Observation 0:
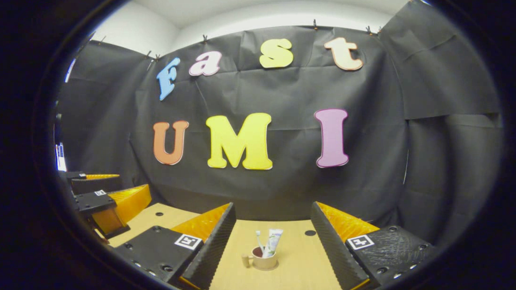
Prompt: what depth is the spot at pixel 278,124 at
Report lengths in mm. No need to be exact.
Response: 683

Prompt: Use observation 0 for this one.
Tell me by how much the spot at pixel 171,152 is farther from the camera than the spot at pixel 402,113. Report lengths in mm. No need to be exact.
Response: 297

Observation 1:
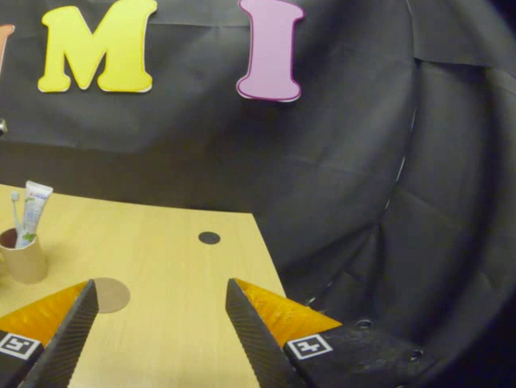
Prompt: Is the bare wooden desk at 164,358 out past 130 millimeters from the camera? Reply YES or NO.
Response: YES

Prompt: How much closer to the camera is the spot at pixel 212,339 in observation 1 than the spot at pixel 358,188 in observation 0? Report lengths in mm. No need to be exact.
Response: 252

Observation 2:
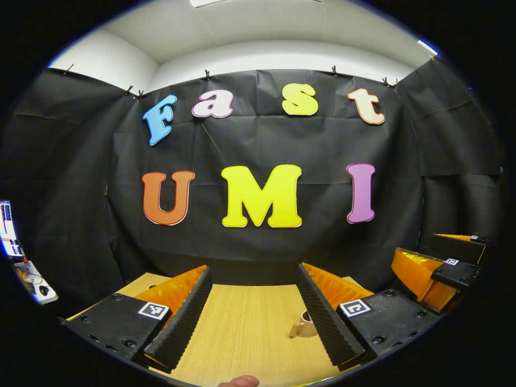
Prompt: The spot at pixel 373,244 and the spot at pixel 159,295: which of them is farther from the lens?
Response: spot at pixel 373,244

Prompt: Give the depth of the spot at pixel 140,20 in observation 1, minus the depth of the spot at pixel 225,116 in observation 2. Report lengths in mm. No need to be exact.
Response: -162

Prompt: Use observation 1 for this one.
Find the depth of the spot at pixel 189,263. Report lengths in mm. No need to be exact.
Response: 496

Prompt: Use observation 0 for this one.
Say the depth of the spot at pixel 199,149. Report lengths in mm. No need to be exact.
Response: 777

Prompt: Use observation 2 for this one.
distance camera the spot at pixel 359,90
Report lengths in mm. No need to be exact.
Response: 554

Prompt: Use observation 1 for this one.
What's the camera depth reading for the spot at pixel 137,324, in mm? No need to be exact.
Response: 322

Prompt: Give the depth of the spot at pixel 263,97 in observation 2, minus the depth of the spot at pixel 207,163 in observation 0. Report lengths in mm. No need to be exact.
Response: -162

